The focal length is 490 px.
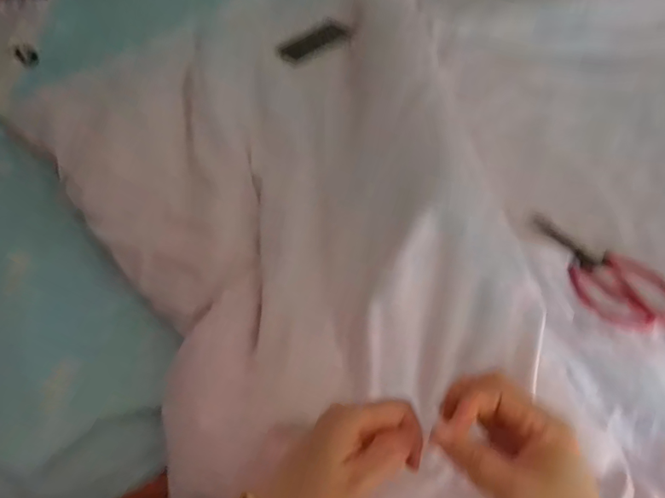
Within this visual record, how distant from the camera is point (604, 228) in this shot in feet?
1.87

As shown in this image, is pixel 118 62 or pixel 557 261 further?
pixel 118 62

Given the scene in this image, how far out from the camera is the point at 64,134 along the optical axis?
76.5 cm

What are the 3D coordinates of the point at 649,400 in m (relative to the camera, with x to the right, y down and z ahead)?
(0.292, 0.140, 0.455)

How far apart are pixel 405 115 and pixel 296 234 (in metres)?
0.23

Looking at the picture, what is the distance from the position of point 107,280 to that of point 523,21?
2.638 feet

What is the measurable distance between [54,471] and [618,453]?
512mm

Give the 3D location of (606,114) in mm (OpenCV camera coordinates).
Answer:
(403, -197, 725)

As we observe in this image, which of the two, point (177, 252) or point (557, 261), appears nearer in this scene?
point (557, 261)

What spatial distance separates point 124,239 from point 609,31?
2.713ft

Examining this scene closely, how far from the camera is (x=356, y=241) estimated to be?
57.0 cm

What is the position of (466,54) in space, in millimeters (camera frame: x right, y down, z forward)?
(232, -336, 852)

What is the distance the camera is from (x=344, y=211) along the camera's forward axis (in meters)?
0.61

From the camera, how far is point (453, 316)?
1.544 ft

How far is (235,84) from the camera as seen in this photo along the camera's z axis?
2.853 feet

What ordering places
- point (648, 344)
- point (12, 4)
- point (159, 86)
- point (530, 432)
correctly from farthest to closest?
1. point (12, 4)
2. point (159, 86)
3. point (648, 344)
4. point (530, 432)

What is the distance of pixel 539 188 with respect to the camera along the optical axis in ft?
2.03

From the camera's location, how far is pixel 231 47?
3.076ft

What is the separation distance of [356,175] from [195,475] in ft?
1.34

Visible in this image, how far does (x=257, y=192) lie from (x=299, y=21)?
0.53 m

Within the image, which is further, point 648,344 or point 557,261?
point 557,261

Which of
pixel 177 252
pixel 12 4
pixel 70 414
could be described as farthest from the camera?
pixel 12 4

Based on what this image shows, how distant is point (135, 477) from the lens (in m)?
0.45
